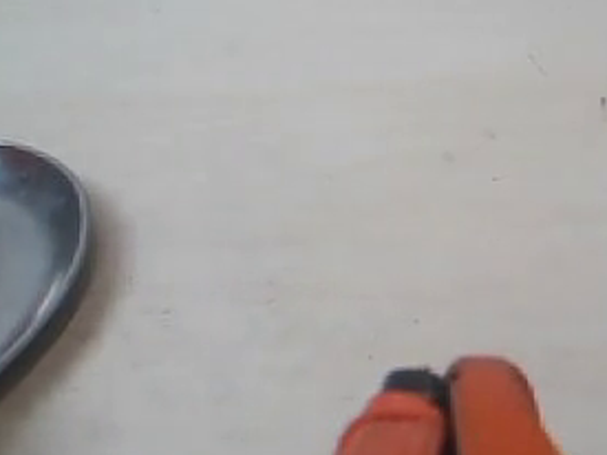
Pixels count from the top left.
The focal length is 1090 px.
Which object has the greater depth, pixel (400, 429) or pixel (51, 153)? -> pixel (51, 153)
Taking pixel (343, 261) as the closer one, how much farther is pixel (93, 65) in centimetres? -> 21.9 centimeters
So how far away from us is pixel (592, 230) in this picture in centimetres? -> 43.1 centimeters
